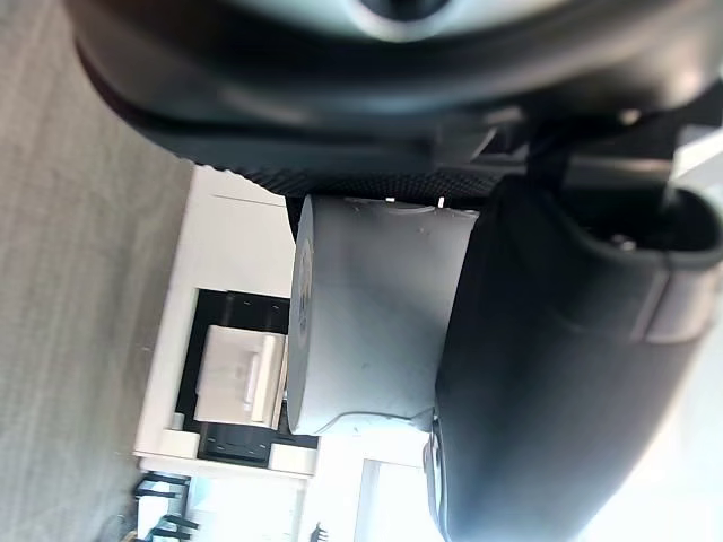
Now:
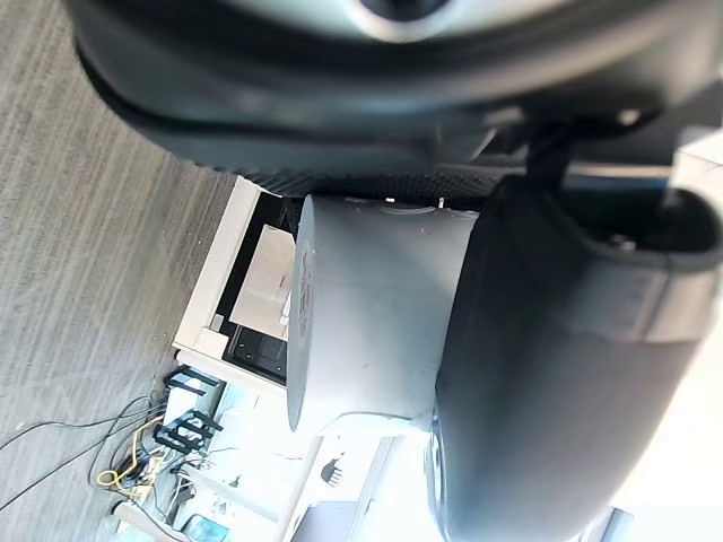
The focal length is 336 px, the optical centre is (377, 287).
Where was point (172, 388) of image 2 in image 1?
[140, 498]
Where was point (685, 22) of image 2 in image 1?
on the gripper
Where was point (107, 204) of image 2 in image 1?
[61, 343]
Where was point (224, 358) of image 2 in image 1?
[195, 456]
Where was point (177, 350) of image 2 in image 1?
[140, 458]
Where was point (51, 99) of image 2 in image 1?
[4, 270]
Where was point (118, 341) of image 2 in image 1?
[84, 466]
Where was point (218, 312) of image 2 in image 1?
[177, 410]
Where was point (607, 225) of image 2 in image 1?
on the gripper
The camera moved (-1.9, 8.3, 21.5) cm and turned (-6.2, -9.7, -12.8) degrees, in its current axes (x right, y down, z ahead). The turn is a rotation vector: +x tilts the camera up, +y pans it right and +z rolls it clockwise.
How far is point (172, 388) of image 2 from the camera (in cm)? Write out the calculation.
Match in image 1: (140, 498)
Lens distortion: small
With the camera's turn undone = (140, 498) rotated by (6.2, 9.7, 12.8) degrees = (195, 390)
Parallax in x = 195 − 172 = 23 px
Pixels from centre = 195 − 377 = -182 px
Depth = (focal length × move right − pixels from centre × move ahead) ÷ parallax = (336 × (-1.9) − (-182) × 21.5) ÷ 23 = (-638.4 − (-3913)) ÷ 23 = 3274.6 ÷ 23 = 142.4 cm
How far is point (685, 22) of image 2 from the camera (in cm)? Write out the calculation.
Match in image 1: it moves with the camera, so can't triangulate
Depth ≈ 3.7 cm
